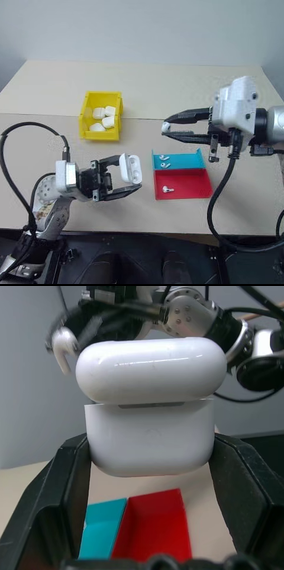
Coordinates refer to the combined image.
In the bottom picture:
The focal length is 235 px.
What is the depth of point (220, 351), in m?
0.075
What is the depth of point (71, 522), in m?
0.064
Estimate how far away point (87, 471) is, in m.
0.089
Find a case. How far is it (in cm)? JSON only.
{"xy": [149, 440], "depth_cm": 8.5}
